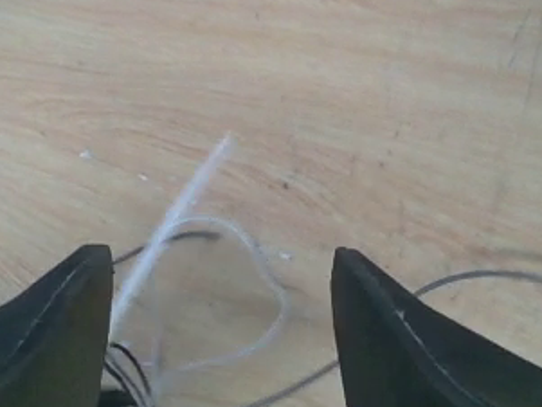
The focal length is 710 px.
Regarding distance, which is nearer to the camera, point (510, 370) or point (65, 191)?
point (510, 370)

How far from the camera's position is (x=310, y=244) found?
393 millimetres

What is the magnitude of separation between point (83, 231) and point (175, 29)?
0.159m

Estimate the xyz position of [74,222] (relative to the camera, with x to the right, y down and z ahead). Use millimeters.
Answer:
(-142, 13, 506)

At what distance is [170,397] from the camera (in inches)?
16.32

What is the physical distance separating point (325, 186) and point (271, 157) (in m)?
0.044

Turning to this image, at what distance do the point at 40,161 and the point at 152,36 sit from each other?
0.134 meters

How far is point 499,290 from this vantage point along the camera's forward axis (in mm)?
330

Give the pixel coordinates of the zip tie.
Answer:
[189, 193]

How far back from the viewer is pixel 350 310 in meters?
0.134

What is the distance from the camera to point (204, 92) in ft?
1.545

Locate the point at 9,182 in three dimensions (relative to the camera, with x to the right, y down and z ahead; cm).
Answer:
(-21.2, -1.7, 56.4)

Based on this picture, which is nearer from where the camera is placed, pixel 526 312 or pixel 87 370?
pixel 87 370

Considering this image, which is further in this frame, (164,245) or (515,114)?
(164,245)

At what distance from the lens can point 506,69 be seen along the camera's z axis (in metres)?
0.359

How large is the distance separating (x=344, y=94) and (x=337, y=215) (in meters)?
0.073

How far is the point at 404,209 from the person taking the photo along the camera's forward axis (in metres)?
0.368

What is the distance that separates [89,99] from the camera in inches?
21.18
